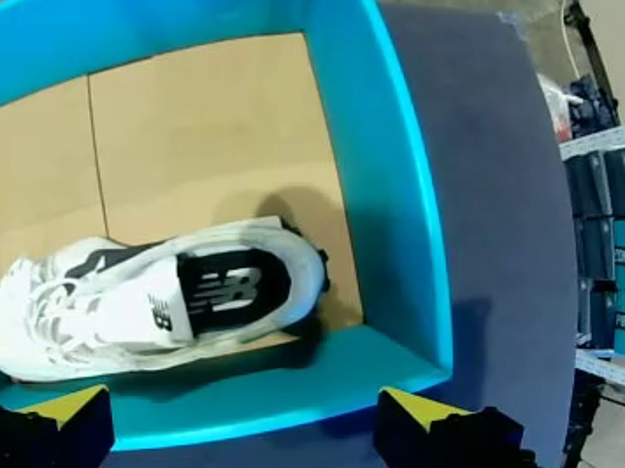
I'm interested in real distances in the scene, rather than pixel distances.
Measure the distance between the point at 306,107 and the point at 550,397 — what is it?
470mm

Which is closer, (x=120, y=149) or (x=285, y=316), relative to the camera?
(x=285, y=316)

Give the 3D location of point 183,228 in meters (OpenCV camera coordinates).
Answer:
(-0.109, -0.005, 0.302)

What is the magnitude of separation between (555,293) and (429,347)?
29.8cm

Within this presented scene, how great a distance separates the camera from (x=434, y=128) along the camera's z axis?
1.182ft

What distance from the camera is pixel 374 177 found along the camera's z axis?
0.258 meters

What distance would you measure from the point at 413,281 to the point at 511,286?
0.222m

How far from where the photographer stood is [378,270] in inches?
11.14

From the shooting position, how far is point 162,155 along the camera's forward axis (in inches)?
11.78

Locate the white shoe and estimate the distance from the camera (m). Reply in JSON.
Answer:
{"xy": [155, 304], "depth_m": 0.204}

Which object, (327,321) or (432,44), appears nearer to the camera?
(327,321)

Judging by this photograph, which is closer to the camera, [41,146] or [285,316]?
[285,316]

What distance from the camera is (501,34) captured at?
39.4cm

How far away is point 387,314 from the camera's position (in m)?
0.275

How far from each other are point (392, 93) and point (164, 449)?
1.157 ft

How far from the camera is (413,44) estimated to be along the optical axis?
36.2 centimetres

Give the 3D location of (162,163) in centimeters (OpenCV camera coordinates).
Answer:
(-12.8, -6.3, 29.9)

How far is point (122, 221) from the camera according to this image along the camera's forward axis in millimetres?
290
